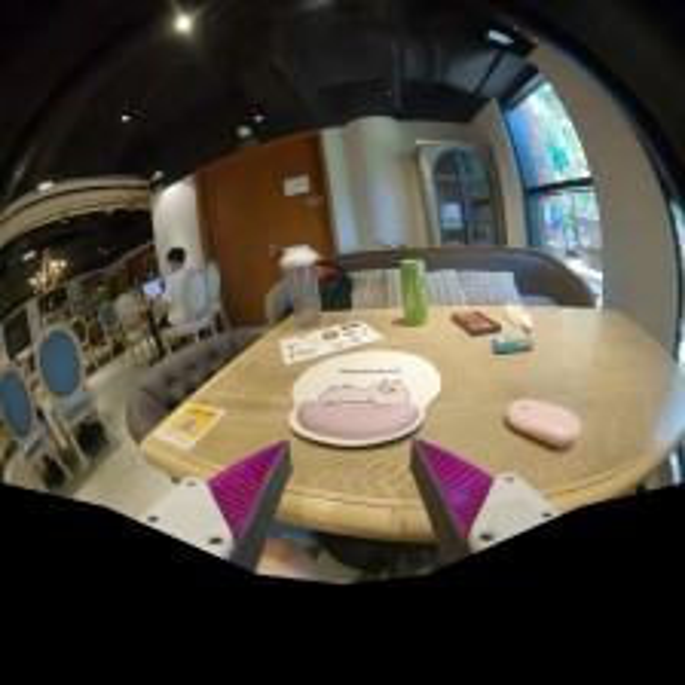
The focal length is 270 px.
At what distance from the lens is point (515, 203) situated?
189.1cm

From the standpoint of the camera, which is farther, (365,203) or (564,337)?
(365,203)

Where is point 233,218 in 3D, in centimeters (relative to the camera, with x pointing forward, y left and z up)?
(311.8, 146.9, 165.9)

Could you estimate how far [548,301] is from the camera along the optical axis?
3.856 ft

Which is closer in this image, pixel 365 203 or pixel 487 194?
pixel 487 194

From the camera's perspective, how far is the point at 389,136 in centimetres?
239.7

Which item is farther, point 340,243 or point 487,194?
point 340,243

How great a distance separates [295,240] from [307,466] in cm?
323.9

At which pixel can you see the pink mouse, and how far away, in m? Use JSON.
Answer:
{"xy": [542, 423], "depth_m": 0.230}

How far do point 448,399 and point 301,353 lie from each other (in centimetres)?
32.8

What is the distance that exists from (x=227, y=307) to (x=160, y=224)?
1.837 metres

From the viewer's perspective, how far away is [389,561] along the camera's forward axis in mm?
610

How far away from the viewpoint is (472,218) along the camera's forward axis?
231.6 centimetres

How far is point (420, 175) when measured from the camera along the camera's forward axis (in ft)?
7.653

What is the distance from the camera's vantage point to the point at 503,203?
2116mm

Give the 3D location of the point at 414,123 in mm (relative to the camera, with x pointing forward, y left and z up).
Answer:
(2294, -855, 2613)

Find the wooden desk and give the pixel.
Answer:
[582, 362]

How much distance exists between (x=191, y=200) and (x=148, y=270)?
2.908m

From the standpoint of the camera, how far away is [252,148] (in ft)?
8.739
